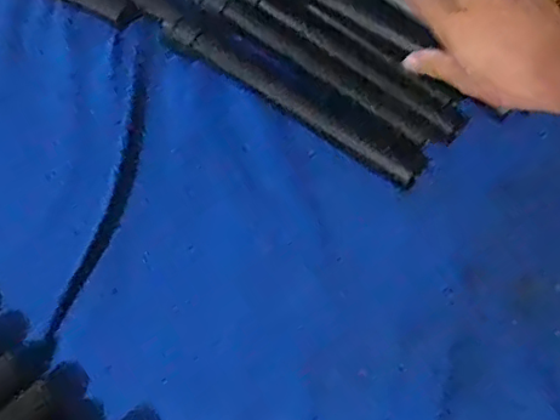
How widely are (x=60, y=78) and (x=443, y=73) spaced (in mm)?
319

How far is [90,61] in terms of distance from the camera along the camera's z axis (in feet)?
1.891

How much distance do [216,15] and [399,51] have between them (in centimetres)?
16.7

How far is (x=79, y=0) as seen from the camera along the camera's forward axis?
2.023 ft

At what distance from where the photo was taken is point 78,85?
1.845ft

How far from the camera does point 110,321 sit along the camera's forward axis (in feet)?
1.446

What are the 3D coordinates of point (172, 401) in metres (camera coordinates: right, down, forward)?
(-0.064, 0.112, 0.413)

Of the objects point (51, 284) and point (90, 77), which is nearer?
point (51, 284)

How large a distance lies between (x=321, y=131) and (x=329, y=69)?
0.069 m

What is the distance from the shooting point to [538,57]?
0.445 meters

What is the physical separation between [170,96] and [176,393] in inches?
9.29

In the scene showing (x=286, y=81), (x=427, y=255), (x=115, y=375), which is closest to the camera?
(x=115, y=375)

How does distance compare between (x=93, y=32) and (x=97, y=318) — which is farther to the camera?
(x=93, y=32)

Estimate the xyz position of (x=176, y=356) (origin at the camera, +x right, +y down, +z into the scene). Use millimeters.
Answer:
(-65, 90, 432)

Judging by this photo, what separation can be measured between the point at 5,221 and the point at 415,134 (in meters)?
0.312

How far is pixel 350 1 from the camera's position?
22.47 inches

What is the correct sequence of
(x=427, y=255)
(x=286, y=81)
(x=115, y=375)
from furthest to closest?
(x=286, y=81) > (x=427, y=255) > (x=115, y=375)

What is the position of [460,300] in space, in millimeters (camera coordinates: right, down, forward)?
(119, 59, 460)

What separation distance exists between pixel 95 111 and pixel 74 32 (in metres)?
0.108

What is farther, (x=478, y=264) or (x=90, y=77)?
(x=90, y=77)

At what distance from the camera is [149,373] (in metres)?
0.423

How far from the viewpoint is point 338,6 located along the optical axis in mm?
577

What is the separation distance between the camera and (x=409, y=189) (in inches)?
20.06
